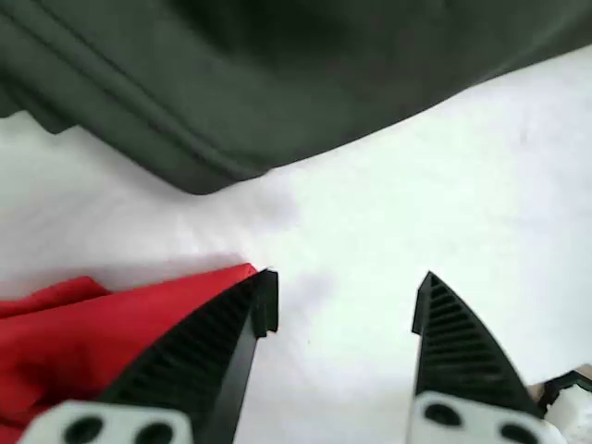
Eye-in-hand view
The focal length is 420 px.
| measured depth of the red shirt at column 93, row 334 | 15 cm |
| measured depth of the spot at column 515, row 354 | 23 cm |
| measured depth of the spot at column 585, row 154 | 17 cm |
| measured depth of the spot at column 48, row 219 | 15 cm |
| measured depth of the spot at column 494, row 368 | 9 cm |
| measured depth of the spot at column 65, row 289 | 16 cm |
